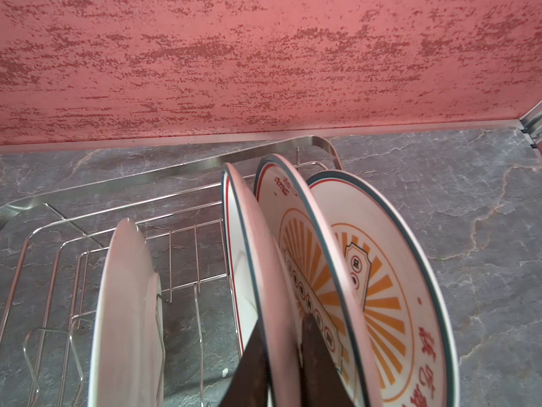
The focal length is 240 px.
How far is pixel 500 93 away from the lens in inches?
13.50

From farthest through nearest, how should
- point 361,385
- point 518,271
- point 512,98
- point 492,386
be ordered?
point 512,98 → point 518,271 → point 492,386 → point 361,385

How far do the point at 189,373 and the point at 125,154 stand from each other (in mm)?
297

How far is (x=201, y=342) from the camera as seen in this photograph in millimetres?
261

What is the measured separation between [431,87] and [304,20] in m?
0.215

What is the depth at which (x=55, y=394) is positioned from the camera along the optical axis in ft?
0.835

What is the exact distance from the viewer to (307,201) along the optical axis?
0.327 feet

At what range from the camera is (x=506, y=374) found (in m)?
0.234

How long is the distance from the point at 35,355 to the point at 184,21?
1.198 ft

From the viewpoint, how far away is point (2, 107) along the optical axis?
35.1 centimetres

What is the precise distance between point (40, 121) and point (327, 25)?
437 millimetres

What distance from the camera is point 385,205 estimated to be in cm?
13.1

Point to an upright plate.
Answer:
(242, 245)

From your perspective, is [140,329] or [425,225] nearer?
[140,329]

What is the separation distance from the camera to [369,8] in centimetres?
24.0

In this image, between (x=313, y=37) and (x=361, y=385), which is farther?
(x=313, y=37)

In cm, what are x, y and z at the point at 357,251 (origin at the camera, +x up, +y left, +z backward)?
(-3.1, -6.1, -16.5)

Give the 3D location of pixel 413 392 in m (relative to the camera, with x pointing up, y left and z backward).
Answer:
(-0.095, -0.077, -0.129)
